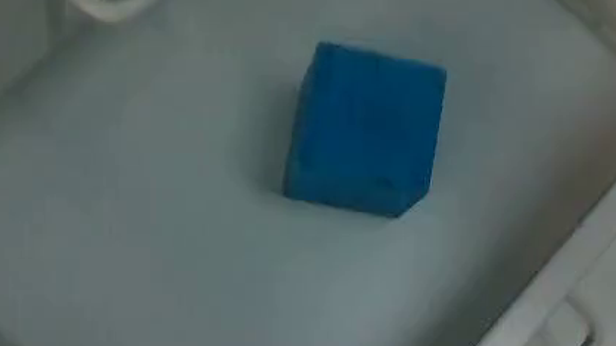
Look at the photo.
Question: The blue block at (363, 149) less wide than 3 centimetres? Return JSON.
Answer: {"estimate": false}

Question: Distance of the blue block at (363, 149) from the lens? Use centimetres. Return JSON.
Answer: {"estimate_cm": 32.4}

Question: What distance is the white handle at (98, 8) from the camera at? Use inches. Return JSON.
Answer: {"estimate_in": 10.0}

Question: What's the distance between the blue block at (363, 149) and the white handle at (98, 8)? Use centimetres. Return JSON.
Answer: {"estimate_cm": 10.9}

